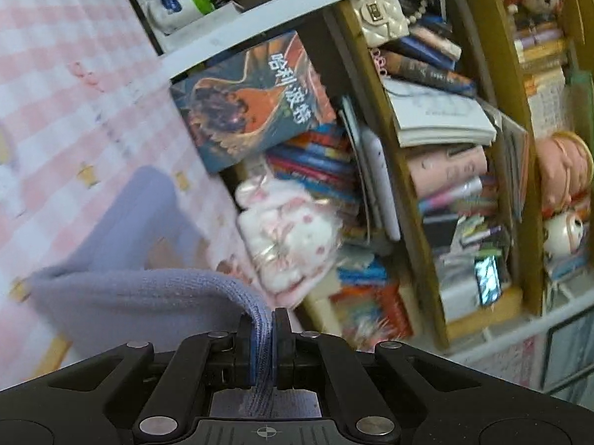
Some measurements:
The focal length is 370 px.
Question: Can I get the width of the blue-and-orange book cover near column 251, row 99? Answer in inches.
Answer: about 9.1 inches

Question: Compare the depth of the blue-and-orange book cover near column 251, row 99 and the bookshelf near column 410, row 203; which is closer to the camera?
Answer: the blue-and-orange book cover

